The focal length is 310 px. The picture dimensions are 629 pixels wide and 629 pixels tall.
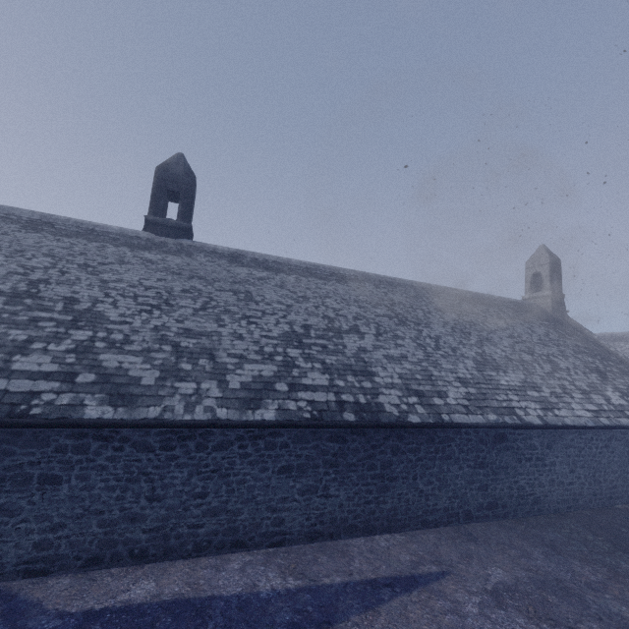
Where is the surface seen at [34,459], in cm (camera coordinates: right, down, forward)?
(-539, 279, 606)

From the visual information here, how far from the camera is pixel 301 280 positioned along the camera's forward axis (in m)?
14.1

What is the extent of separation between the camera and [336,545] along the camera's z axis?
7.64 meters

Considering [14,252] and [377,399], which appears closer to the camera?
[377,399]

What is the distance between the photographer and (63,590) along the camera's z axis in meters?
5.64

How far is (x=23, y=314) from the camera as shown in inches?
312

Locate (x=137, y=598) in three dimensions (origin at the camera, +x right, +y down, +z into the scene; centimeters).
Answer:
(-316, 505, 560)

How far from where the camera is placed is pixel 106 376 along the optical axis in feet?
23.5

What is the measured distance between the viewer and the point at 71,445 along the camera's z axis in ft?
20.6

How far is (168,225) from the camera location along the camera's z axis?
1335 cm

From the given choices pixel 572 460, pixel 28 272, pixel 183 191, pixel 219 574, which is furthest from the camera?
pixel 183 191

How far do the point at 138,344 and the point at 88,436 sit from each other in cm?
252

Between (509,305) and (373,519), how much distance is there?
51.8ft

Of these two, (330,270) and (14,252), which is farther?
(330,270)

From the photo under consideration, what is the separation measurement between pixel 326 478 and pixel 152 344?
18.8 ft

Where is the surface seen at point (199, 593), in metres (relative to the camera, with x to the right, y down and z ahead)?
(-2.14, 5.16, 5.82)

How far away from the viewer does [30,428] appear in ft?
20.0

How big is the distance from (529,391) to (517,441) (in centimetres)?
249

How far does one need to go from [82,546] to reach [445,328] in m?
13.6

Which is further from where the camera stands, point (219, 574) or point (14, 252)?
point (14, 252)

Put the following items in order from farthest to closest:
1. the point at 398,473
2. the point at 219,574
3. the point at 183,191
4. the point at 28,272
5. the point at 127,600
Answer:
the point at 183,191 → the point at 28,272 → the point at 398,473 → the point at 219,574 → the point at 127,600

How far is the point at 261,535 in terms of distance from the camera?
7.31m

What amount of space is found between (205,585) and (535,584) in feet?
22.7
